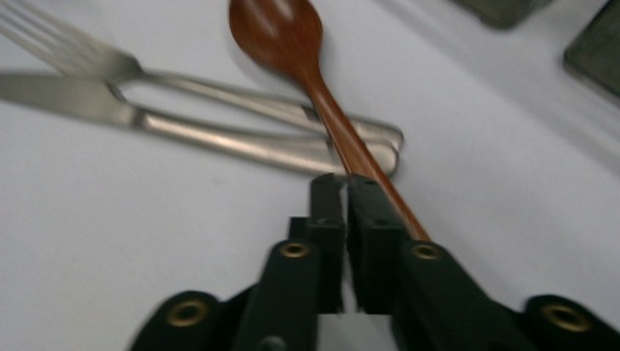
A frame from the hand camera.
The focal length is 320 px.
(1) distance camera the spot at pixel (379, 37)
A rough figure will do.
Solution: The depth of the spot at pixel (379, 37) is 6 in.
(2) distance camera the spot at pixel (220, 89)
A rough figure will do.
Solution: The depth of the spot at pixel (220, 89) is 6 in.
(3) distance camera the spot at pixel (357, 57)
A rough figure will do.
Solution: The depth of the spot at pixel (357, 57) is 6 in.
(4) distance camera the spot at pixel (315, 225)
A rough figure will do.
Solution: The depth of the spot at pixel (315, 225) is 3 in.
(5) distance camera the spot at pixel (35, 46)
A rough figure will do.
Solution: The depth of the spot at pixel (35, 46) is 7 in.
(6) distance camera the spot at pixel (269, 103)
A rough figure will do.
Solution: The depth of the spot at pixel (269, 103) is 6 in.
